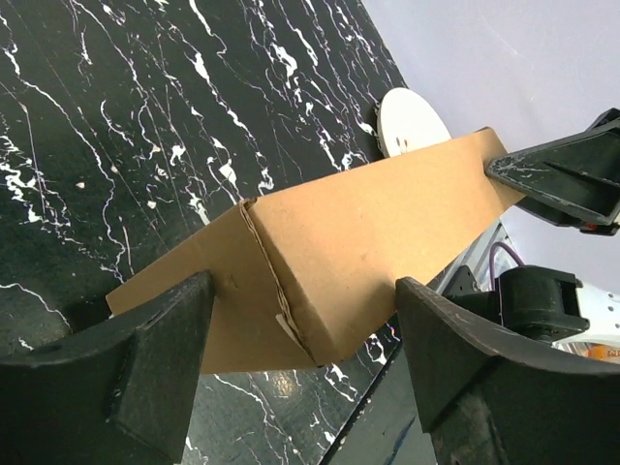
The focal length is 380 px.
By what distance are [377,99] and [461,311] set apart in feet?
1.661

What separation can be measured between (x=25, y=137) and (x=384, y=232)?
0.800 feet

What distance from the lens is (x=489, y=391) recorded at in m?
0.074

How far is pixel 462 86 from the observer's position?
25.55 inches

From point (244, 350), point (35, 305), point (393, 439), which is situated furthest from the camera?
point (393, 439)

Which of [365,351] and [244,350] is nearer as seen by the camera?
[244,350]

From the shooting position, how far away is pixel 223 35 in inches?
15.30

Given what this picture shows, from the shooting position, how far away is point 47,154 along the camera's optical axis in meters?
0.251

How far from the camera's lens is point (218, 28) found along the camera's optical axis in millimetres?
387

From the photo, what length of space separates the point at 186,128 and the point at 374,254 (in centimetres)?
24.5

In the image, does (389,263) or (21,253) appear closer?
(389,263)

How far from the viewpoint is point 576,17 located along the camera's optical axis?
0.527 metres

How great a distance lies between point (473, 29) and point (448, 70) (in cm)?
7.0

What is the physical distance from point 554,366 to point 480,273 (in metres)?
0.588

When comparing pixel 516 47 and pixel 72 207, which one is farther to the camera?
pixel 516 47

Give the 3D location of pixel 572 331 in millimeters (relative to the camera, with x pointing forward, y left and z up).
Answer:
(388, -271, -99)

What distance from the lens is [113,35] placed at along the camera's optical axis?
0.308 metres

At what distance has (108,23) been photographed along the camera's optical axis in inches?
12.10

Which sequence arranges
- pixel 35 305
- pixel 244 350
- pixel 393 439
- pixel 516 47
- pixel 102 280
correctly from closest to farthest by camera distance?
pixel 244 350 → pixel 35 305 → pixel 102 280 → pixel 393 439 → pixel 516 47

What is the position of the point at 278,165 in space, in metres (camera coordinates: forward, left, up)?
(0.388, 0.034, 0.073)

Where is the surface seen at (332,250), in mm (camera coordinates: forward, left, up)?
(136, -8, -5)

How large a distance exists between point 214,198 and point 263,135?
9.7cm

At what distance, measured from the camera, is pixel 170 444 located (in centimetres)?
10.3
